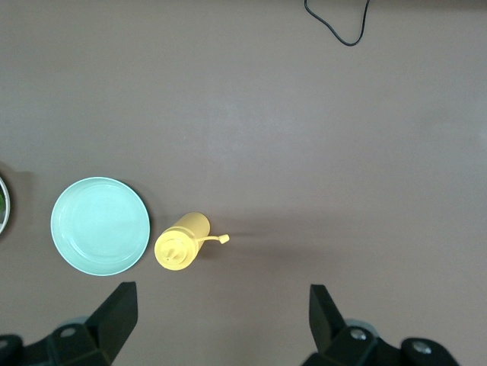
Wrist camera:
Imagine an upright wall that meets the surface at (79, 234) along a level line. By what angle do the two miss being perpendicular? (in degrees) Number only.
3
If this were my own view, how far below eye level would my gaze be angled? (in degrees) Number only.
86
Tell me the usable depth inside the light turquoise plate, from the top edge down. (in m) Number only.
0.016
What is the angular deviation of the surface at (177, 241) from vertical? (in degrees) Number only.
74
